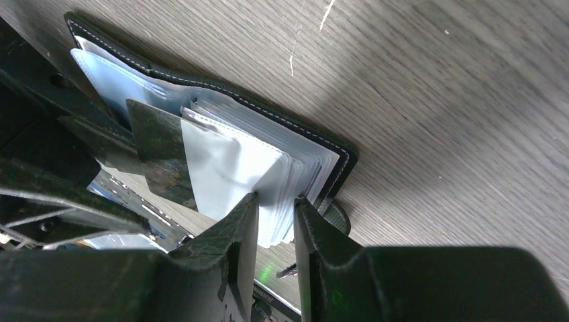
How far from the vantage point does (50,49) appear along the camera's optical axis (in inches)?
6.94

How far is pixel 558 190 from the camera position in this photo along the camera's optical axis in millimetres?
94

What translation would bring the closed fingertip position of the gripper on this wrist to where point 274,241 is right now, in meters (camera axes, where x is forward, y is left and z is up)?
(0.024, 0.001, -0.028)

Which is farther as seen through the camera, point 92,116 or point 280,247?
point 280,247

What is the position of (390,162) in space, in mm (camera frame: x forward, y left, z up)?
(118, -45, 1)

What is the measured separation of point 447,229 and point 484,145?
50 mm

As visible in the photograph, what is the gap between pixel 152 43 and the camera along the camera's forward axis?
0.13m

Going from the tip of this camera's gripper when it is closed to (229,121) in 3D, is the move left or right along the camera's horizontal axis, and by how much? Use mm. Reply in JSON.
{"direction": "left", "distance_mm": 19}

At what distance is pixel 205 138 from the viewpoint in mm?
129

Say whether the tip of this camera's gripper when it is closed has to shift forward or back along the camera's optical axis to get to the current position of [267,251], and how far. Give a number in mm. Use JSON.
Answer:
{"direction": "forward", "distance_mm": 95}

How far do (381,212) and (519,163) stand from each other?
61 millimetres

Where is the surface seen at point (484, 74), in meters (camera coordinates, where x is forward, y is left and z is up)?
(0.081, -0.058, 0.026)

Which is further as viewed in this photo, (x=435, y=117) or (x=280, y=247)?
(x=280, y=247)

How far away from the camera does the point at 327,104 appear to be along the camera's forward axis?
0.368 feet

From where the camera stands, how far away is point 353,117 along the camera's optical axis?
0.366 ft

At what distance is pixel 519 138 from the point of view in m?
0.09

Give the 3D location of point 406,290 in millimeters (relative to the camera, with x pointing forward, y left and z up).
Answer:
(31, -14, -14)

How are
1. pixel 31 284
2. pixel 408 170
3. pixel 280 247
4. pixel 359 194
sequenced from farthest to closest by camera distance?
pixel 280 247
pixel 359 194
pixel 408 170
pixel 31 284

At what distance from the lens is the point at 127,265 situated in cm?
3.3

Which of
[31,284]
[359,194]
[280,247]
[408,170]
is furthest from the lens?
[280,247]

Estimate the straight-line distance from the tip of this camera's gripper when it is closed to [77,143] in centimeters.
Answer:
12.6

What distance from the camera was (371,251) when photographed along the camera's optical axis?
1.36 inches

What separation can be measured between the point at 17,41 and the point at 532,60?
21.5 cm

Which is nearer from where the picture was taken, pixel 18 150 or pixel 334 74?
pixel 334 74

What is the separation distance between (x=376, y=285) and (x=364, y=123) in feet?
0.28

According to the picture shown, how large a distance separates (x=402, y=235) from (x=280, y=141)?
8.1 cm

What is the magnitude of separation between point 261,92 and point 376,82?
48mm
